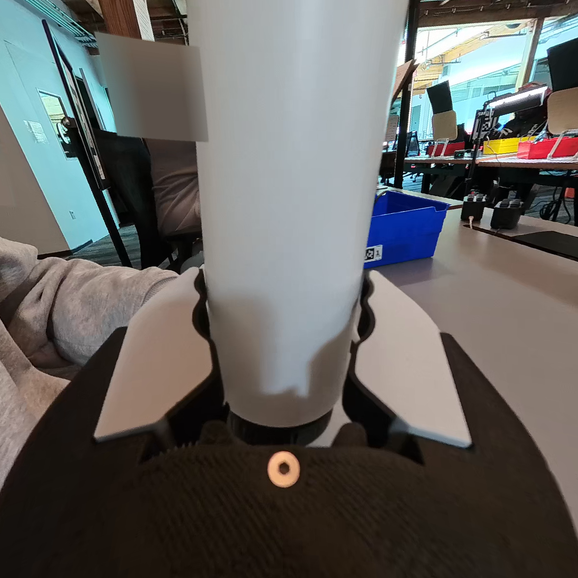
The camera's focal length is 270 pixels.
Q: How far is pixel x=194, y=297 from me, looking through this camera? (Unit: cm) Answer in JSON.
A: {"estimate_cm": 10.2}
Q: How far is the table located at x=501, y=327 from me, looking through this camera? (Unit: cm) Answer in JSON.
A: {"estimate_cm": 32.9}
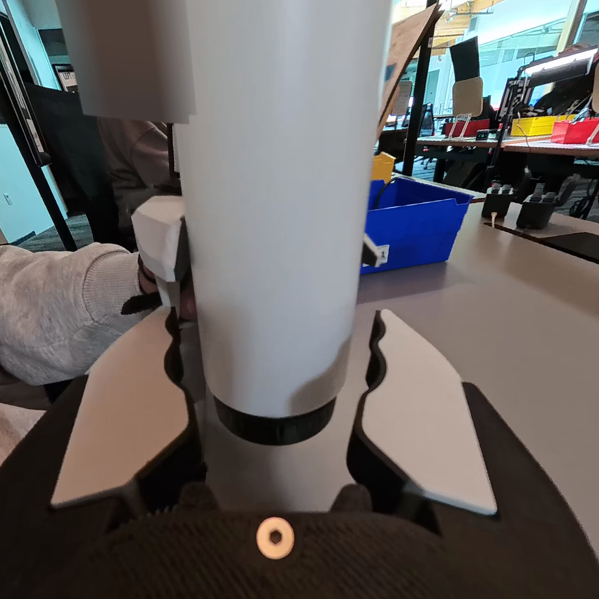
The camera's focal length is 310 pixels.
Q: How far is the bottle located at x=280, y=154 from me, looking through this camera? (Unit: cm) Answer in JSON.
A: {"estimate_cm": 9.0}
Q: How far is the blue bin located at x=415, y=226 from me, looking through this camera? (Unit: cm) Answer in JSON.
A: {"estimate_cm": 48.1}
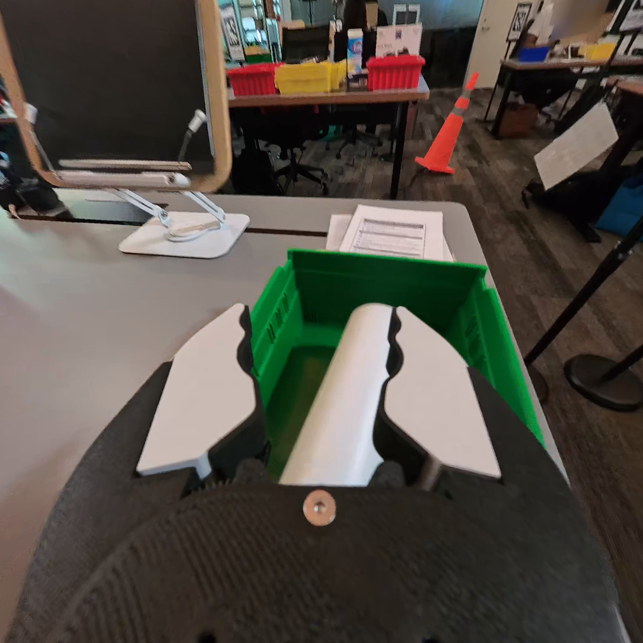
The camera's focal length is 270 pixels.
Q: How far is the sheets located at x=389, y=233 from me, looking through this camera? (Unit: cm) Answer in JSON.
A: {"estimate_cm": 51.8}
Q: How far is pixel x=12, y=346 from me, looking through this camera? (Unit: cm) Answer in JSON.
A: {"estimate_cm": 36.6}
